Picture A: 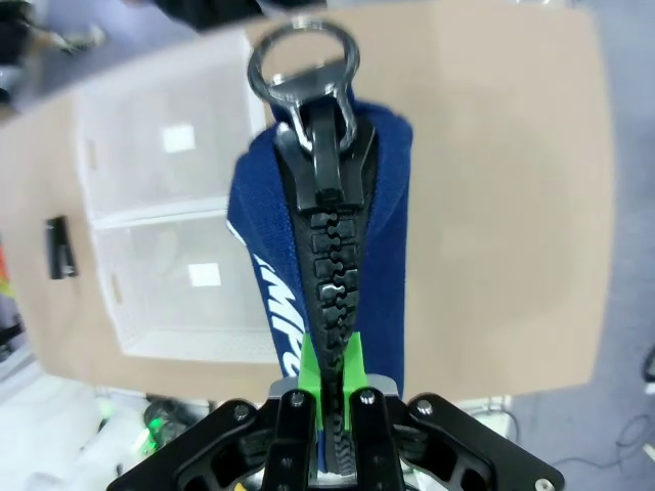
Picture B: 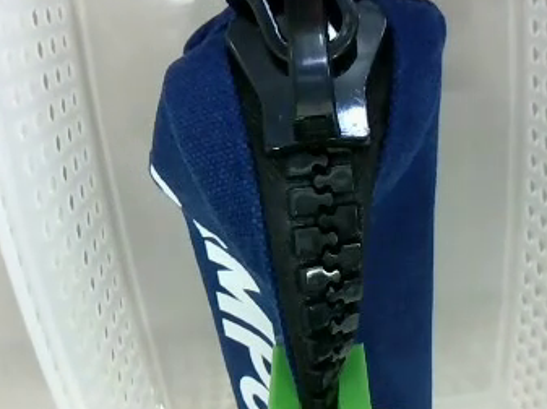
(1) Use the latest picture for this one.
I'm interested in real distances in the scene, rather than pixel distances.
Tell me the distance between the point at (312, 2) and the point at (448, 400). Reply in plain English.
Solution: My estimate is 0.255 m.
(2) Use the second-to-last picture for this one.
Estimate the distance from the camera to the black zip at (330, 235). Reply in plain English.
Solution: Estimated at 0.108 m.
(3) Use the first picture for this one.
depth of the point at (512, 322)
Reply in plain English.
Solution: 0.499 m from the camera.
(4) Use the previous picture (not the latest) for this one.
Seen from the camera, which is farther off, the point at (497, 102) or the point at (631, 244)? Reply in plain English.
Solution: The point at (631, 244) is further away.
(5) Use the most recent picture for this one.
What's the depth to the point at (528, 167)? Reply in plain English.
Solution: Somewhere near 0.245 m.
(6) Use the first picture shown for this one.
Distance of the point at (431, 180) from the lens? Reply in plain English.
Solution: 0.465 m or so.
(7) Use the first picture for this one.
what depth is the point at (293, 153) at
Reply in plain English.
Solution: The depth is 0.113 m.
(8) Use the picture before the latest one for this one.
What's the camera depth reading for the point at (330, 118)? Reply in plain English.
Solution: Its depth is about 0.110 m.
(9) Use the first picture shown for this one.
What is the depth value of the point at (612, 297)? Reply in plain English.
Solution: The depth is 1.240 m.
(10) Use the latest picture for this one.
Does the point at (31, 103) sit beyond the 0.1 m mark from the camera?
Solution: yes
